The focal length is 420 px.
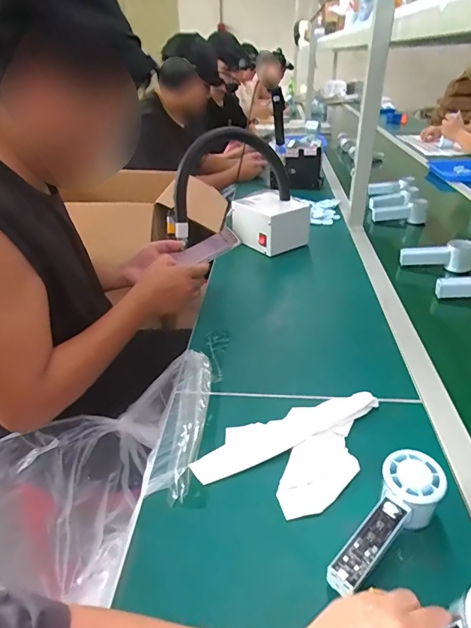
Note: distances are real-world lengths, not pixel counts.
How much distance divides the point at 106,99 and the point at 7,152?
0.183 metres

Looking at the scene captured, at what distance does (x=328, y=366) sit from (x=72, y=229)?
56.5 cm

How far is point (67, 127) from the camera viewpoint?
668 mm

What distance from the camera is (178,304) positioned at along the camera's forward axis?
0.721 meters

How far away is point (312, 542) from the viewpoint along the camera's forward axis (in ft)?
1.378

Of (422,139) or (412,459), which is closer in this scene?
(412,459)

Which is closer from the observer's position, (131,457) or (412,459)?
(412,459)

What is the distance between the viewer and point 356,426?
55.1 cm

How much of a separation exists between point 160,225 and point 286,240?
12.56 inches

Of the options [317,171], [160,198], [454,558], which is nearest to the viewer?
[454,558]

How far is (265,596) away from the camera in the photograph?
1.240 ft

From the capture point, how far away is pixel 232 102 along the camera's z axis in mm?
2377

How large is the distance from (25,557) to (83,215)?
70.8cm

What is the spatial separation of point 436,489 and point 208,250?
557 millimetres

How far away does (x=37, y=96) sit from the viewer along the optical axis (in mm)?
538

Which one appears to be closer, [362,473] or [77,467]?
[362,473]

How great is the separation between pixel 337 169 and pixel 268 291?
1598mm

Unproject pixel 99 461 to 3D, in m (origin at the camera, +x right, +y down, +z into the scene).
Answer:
(-0.235, 0.255, 0.727)

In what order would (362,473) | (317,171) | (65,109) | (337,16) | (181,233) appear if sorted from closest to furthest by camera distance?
(362,473) < (65,109) < (181,233) < (317,171) < (337,16)

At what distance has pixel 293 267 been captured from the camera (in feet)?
3.324

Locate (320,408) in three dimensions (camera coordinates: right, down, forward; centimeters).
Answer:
(11.4, 12.7, 56.4)

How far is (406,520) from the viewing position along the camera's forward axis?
1.344 ft

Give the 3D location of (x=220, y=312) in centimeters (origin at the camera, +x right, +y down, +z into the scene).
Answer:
(-3.1, -0.4, 90.2)
